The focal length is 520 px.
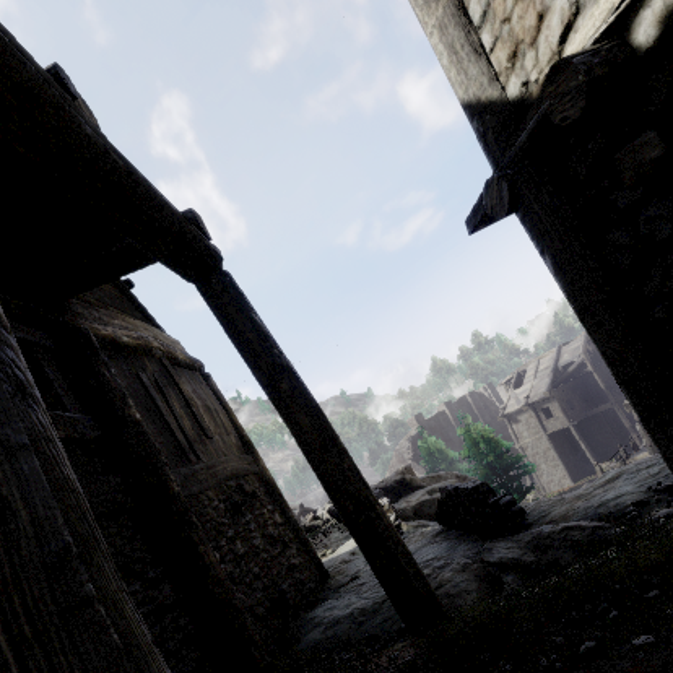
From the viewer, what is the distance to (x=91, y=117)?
418 cm

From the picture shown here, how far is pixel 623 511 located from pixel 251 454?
655 cm

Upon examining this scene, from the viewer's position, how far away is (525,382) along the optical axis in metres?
47.5

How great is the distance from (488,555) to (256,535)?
381cm

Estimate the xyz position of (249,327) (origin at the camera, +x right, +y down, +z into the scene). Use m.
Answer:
(-0.98, -0.07, 5.72)

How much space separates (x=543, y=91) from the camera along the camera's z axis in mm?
3161

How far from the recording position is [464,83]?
4164mm

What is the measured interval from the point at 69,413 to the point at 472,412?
59888 millimetres

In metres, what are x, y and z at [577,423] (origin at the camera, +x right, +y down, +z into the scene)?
(20.77, 7.92, 47.03)

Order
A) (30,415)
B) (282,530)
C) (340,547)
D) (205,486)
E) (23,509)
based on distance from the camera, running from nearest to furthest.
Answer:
1. (23,509)
2. (30,415)
3. (205,486)
4. (282,530)
5. (340,547)

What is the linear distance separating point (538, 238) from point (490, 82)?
1.15 meters

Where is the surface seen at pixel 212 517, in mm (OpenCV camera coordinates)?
(-1771, 2597, 7003)

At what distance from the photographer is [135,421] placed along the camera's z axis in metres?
5.90

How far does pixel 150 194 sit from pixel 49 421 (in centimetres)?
367

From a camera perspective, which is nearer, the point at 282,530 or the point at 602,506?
the point at 602,506

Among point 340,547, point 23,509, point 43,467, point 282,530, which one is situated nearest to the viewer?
point 23,509

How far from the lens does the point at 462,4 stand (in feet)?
13.4

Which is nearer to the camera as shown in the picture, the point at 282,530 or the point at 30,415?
the point at 30,415

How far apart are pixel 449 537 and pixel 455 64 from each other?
7364 millimetres

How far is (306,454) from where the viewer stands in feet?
17.7

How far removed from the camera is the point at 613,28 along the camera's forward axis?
2979 mm

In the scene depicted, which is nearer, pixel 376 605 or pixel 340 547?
pixel 376 605

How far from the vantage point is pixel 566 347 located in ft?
152
